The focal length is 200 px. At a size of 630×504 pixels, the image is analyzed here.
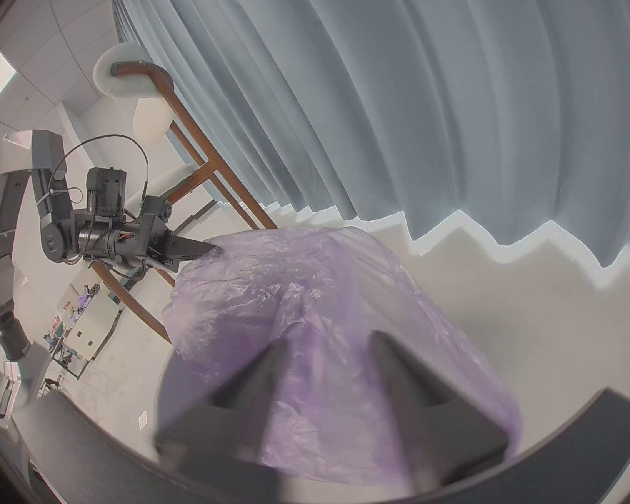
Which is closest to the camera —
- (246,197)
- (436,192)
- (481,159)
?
(481,159)

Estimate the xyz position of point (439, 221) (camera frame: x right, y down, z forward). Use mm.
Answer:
(291, -71, 412)

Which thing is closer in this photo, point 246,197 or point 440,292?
point 440,292

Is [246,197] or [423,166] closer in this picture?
[423,166]

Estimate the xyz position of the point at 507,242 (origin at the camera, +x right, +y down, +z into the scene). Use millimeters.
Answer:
(365, -12, 278)

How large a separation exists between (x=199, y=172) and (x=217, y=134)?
2.296 ft

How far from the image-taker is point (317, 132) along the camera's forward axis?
43.7 centimetres

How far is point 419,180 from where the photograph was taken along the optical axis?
35.0 cm

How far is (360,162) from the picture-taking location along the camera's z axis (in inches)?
17.94

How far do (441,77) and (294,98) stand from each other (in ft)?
1.054

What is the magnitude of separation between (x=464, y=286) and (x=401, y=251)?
179 mm

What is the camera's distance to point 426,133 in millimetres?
303

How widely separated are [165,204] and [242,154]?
32.08 inches

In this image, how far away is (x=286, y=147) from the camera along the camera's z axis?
0.608 meters

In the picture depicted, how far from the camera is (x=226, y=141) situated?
916mm

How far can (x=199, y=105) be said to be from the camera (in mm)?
819

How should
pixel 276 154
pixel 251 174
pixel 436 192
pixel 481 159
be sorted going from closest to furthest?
pixel 481 159 → pixel 436 192 → pixel 276 154 → pixel 251 174

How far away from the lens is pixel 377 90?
255mm

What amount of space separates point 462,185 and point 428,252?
17.0 centimetres

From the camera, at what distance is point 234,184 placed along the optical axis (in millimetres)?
466

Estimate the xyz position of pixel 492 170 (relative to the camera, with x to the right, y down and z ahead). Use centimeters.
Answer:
(28.5, -12.9, 23.2)

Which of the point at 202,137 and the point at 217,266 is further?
the point at 202,137

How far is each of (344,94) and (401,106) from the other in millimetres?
153
